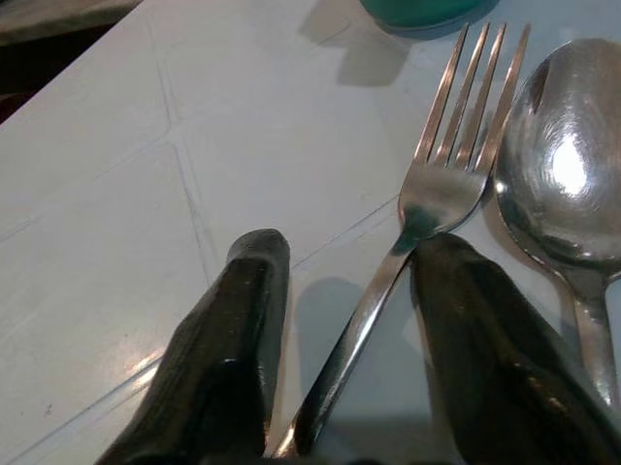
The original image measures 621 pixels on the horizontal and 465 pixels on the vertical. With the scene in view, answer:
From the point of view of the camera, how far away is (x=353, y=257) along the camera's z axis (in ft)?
0.374

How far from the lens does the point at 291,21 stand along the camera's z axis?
232 mm

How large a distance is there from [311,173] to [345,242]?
0.118 feet

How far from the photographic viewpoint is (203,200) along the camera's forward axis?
15.2 centimetres

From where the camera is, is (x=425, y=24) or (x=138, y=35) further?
(x=138, y=35)

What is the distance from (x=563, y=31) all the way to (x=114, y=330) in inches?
7.65

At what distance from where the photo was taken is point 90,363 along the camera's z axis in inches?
4.74

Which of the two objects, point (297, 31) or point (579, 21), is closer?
point (579, 21)

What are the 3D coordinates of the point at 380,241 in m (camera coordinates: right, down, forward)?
(0.020, 0.004, 0.114)

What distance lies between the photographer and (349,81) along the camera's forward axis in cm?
17.4

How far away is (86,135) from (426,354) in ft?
0.685

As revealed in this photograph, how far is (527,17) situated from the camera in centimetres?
16.2

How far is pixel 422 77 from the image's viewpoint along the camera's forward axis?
160 millimetres

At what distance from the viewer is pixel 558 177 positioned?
9.9 centimetres

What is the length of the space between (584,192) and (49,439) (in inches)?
6.11

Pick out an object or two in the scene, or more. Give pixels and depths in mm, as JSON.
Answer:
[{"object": "fork", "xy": [436, 184], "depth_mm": 118}]

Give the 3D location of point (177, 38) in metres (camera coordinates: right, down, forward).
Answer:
(-0.093, -0.130, 0.269)

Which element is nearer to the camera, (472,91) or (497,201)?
(497,201)
